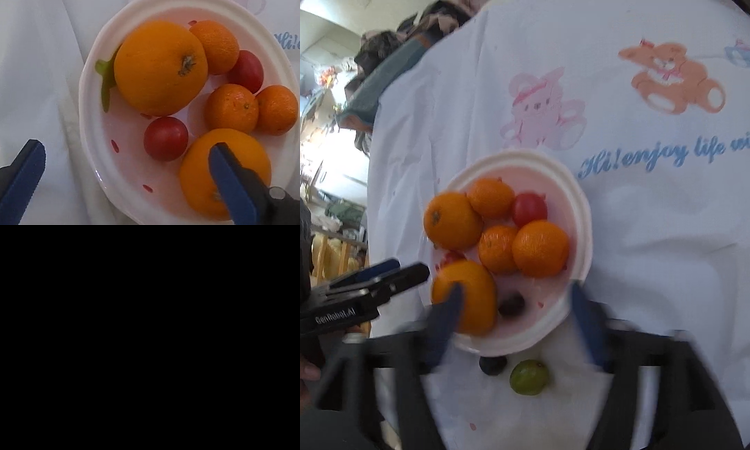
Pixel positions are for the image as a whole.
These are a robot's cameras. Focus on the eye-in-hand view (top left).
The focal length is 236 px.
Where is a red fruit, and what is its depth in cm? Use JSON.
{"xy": [166, 138], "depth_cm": 14.9}
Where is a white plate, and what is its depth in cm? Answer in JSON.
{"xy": [98, 81], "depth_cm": 15.1}
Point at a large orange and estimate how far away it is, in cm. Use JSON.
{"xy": [199, 174], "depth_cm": 12.6}
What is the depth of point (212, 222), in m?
0.141
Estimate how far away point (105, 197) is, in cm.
14.2
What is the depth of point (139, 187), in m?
0.147
